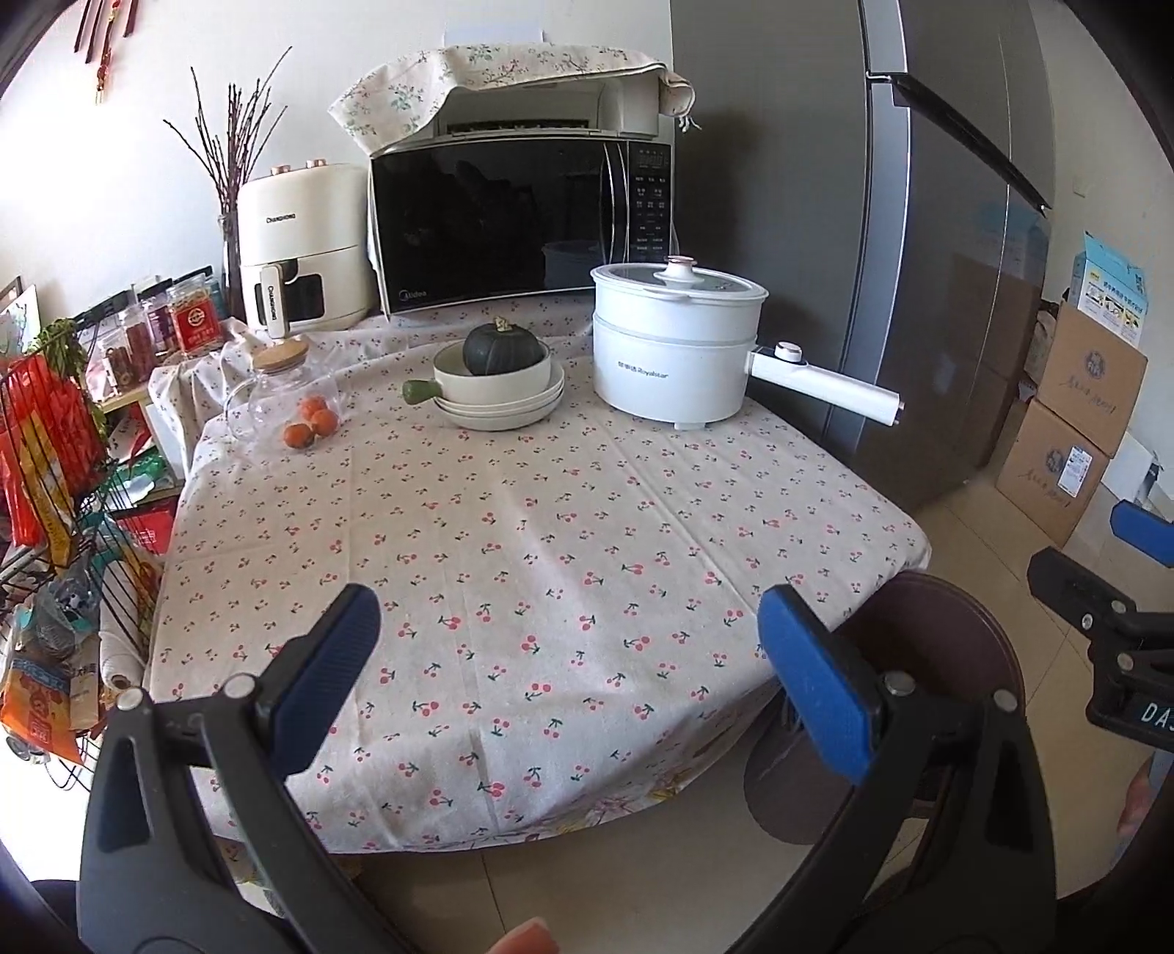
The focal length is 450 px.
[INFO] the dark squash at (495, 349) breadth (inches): 3.7
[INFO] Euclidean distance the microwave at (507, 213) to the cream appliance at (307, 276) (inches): 13.0
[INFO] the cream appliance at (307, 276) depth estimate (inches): 23.1
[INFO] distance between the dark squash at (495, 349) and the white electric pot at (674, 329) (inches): 8.4
